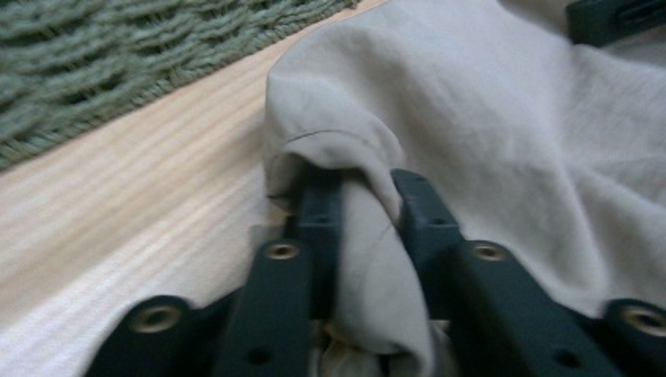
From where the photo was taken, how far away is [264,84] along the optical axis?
5.57 inches

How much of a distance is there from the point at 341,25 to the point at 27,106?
0.099m

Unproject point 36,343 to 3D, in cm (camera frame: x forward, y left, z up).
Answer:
(8.5, 7.4, -3.9)

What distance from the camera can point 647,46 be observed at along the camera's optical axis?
0.555 feet

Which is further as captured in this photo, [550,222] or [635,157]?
[635,157]

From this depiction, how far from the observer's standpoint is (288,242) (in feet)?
0.239

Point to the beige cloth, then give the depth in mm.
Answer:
(369, 236), 79 mm

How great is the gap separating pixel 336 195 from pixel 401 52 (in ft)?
0.185

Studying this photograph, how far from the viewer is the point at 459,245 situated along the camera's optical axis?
74 mm

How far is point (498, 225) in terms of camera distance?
103 mm

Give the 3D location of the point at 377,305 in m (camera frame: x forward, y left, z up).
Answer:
(0.070, -0.009, -0.024)

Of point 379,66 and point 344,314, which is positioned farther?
point 379,66

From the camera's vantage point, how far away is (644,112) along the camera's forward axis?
0.142 metres

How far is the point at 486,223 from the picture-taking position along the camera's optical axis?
10.4cm

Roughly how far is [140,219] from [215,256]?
0.027m

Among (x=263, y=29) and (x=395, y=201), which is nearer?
(x=395, y=201)

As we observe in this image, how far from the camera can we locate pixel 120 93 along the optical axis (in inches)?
4.60

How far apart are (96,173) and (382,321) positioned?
10.2cm
